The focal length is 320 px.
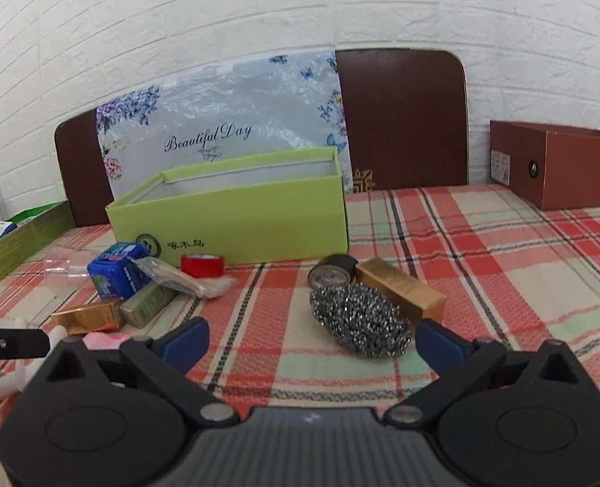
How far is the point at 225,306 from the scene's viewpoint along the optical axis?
0.278 metres

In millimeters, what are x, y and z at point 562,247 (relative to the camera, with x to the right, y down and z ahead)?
(291, 5, 269)

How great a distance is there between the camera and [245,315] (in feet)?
0.866

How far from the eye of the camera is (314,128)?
1.627 feet

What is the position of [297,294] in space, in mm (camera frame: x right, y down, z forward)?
(-3, 45, 283)

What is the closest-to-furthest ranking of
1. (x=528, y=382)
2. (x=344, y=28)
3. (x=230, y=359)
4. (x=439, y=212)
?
(x=528, y=382) → (x=230, y=359) → (x=439, y=212) → (x=344, y=28)

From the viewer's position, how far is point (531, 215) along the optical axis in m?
0.342

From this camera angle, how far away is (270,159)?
0.446m

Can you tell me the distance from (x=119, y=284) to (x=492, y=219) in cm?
43.0

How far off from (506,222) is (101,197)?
729 mm

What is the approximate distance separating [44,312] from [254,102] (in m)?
0.441

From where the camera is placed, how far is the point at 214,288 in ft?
0.927

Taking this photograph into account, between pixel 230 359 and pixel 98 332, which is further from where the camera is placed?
pixel 98 332

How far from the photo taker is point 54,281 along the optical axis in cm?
37.6

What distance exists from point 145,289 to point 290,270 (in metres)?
0.146

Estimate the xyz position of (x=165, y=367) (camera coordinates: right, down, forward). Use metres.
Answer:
(-0.035, 0.032, 0.073)

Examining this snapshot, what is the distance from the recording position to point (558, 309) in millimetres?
197

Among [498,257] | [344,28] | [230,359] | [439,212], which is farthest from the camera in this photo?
[344,28]

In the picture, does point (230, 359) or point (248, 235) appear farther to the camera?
point (248, 235)

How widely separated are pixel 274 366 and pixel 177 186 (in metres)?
0.362

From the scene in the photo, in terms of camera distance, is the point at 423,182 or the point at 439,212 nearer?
the point at 439,212

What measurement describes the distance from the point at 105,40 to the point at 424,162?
26.48 inches

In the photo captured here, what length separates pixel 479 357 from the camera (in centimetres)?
7.4
